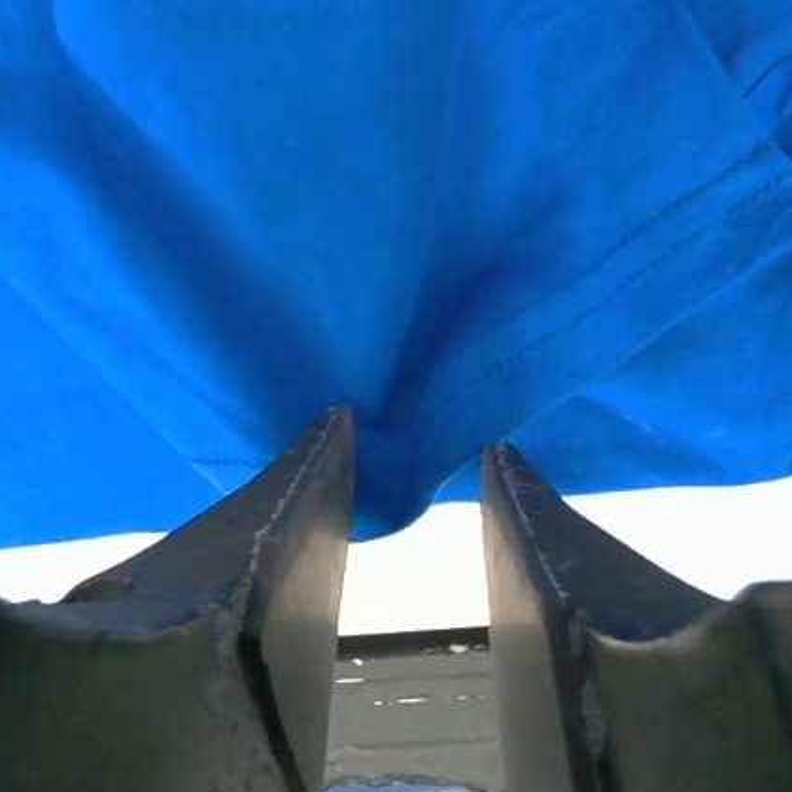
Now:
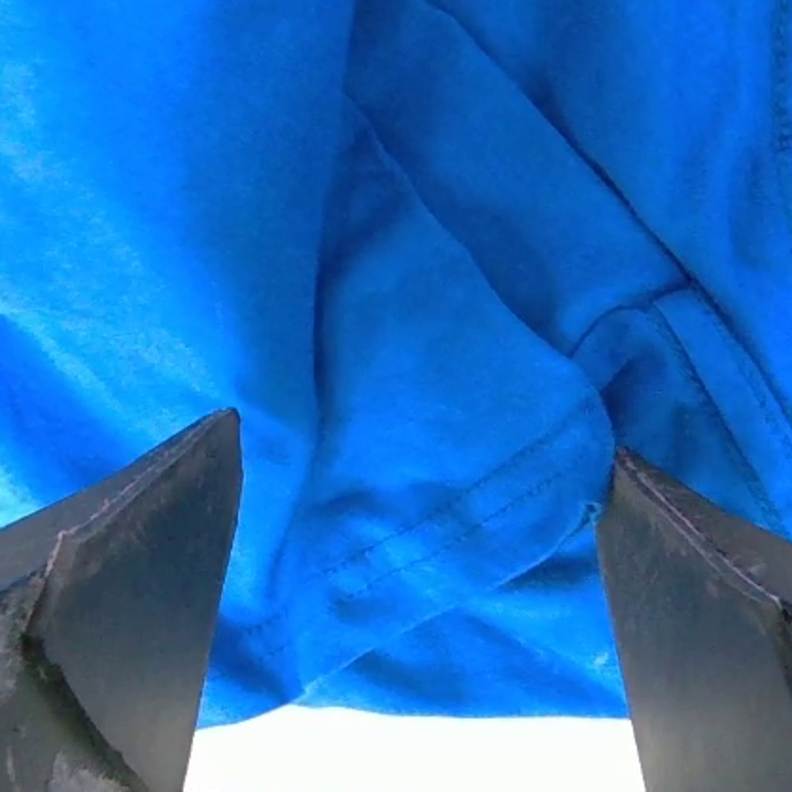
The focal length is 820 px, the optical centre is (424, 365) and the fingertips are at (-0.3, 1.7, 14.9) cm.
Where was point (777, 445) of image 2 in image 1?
out of view
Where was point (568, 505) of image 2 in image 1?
[733, 247]
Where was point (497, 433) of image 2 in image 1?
[659, 180]
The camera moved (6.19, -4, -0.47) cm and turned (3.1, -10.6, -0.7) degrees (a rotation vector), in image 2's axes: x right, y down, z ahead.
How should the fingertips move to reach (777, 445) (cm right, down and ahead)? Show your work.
Same point in image 1: out of view, so can't triangulate
Depth by eye ≈ 13.9 cm
Right of the camera = (x − centre x) × depth / focal length = (777 − 424) × 13.9 / 820 = 6.0 cm
Down from the camera = (y − centre y) × depth / focal length = (445 − 365) × 13.9 / 820 = 1.4 cm
From the fingertips = (right, down, depth) − fingertips = (6.0, 1.4, 13.9) − (-0.3, 1.7, 14.9) = (6.3, -0.3, -1.0) cm
If I closed now, would that point be between the fingertips? no
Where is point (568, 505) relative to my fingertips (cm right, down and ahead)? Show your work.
Same point in image 1: (733, 247)
Lens distortion: small
Without the rotation = (733, 247) rotated by (-3.1, 10.6, 0.7) degrees = (920, 288)
Disparity in x = 920 − 568 = 352 px
Pixels from centre = 920 − 424 = 496 px
Depth = (focal length × move right − pixels from centre × move ahead) / disparity = (820 × 6.19 − 496 × (-0.47)) / 352 = (5075.8 − (-233.12)) / 352 = 5308.92 / 352 = 15.1 cm
Right of the camera = (x − centre x) × depth / focal length = (568 − 424) × 15.1 / 820 = 2.7 cm
Down from the camera = (y − centre y) × depth / focal length = (505 − 365) × 15.1 / 820 = 2.6 cm
From the fingertips = (right, down, depth) − fingertips = (2.7, 2.6, 15.1) − (-0.3, 1.7, 14.9) = (3.0, 0.9, 0.2) cm
If I closed now, would that point be between the fingertips? maybe
